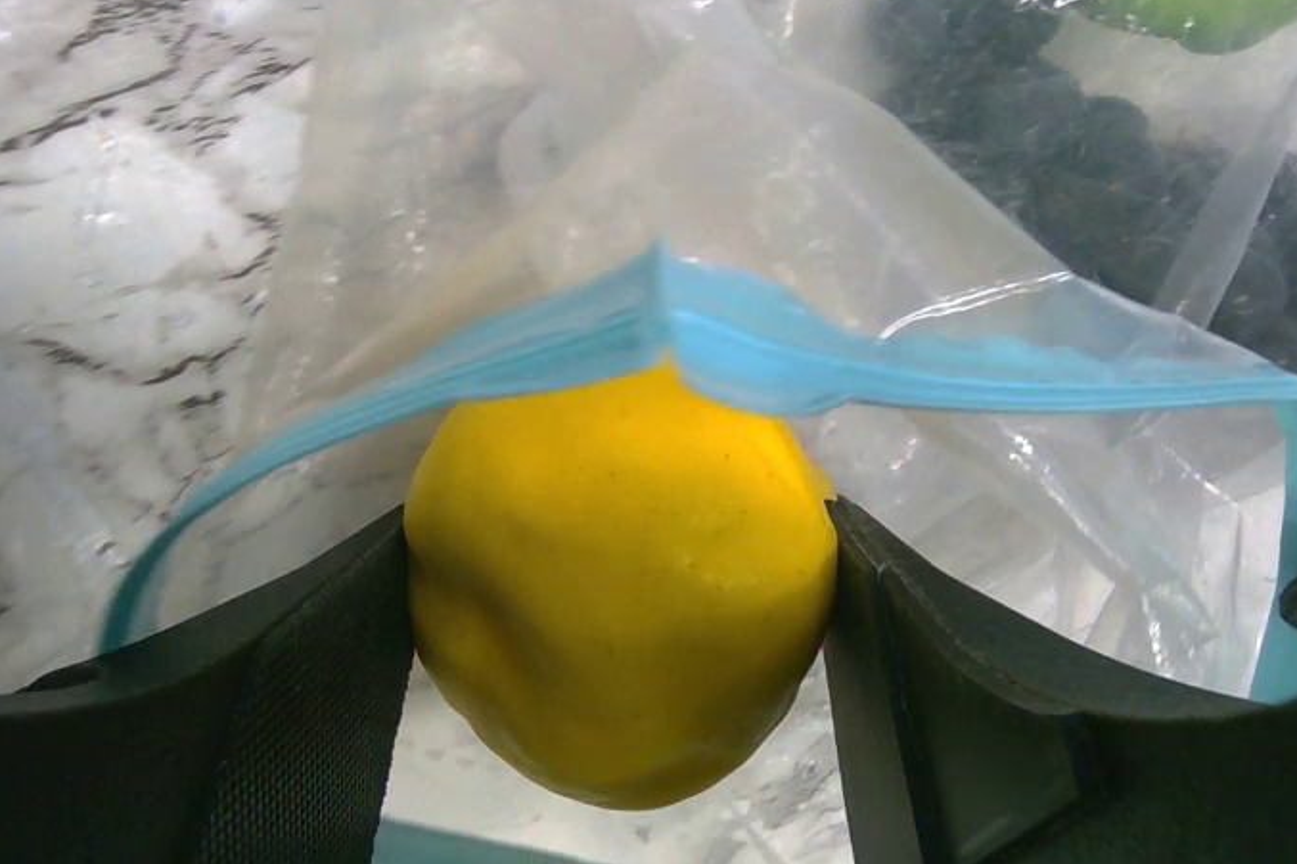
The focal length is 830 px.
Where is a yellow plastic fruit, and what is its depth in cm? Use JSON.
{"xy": [623, 537], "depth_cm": 11.1}
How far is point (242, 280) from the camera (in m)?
0.14
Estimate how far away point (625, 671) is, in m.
0.11
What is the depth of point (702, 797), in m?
0.21
